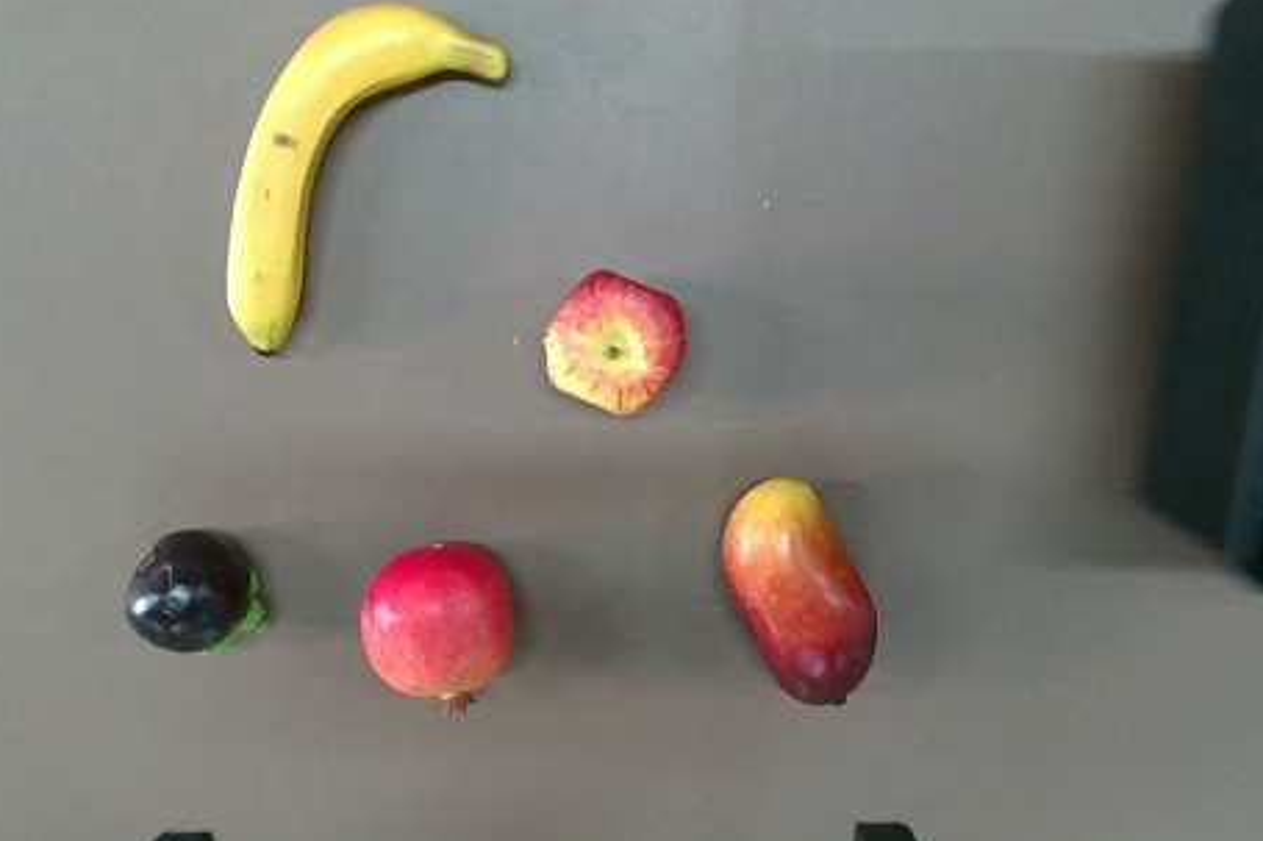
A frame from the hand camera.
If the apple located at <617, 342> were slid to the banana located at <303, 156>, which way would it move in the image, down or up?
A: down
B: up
B: up
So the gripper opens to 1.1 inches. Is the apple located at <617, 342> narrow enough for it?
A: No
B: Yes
A: No
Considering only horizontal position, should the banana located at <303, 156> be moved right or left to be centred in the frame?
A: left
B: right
B: right
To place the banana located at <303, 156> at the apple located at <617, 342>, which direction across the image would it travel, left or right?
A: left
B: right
B: right
